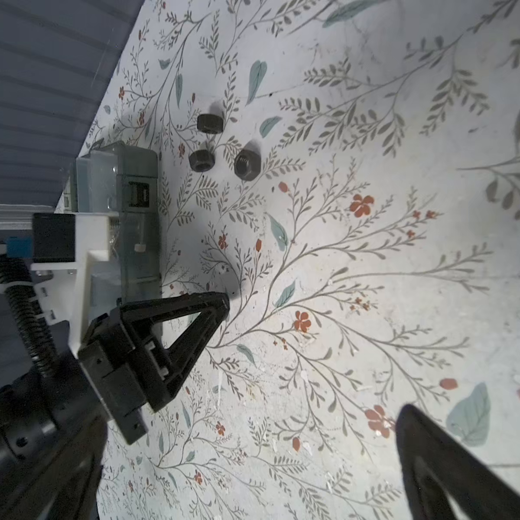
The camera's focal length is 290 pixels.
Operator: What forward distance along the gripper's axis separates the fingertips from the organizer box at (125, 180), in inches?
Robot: 10 in.
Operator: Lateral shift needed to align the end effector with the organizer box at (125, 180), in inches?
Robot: 5 in left.
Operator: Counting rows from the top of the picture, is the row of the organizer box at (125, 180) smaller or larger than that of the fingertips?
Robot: Smaller.
